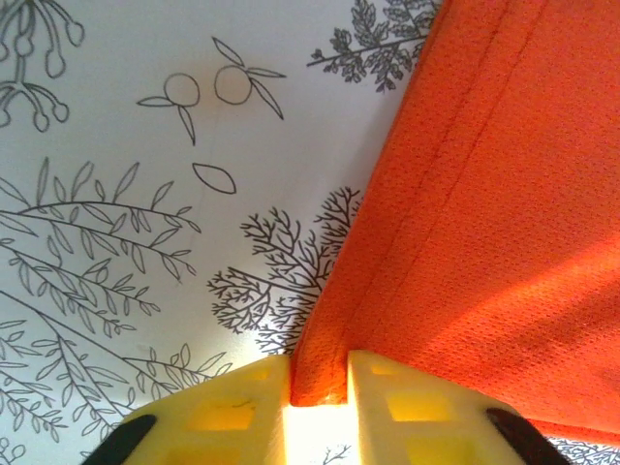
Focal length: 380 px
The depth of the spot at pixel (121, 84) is 6.6cm.
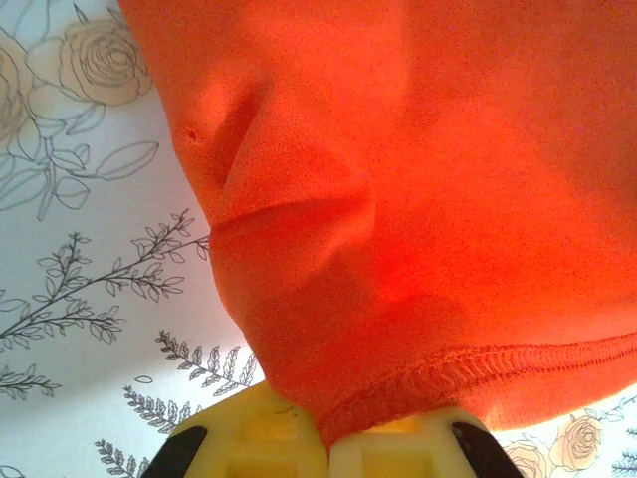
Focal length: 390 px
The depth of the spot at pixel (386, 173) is 14.7cm.
